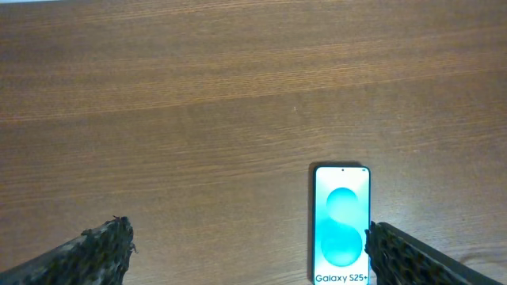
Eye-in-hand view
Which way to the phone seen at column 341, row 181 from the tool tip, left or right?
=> Right.
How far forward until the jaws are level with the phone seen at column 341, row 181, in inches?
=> 8.4 inches.
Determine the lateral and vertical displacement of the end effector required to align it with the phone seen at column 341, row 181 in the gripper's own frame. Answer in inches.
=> 4.5 inches right; 4.9 inches down.
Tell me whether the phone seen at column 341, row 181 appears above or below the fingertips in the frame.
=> Above.
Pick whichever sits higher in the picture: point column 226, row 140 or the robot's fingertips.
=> Point column 226, row 140.
